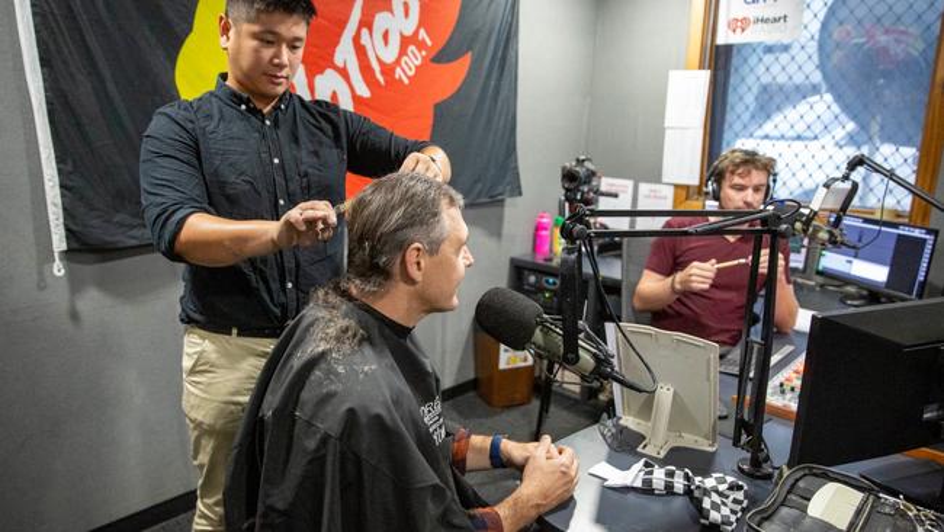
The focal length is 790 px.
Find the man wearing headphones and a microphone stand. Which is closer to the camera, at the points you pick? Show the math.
Man wearing headphones: at (699, 260), depth ≈ 256.3 cm
Microphone stand: at (751, 346), depth ≈ 151.4 cm
Comparison: 151.4 < 256.3
Closer: microphone stand
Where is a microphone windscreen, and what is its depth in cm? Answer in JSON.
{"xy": [507, 317], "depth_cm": 145.7}
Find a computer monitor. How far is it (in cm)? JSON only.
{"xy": [880, 259], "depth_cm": 295.3}
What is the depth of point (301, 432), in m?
1.298
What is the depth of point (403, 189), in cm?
144.0
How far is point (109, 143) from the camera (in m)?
2.195
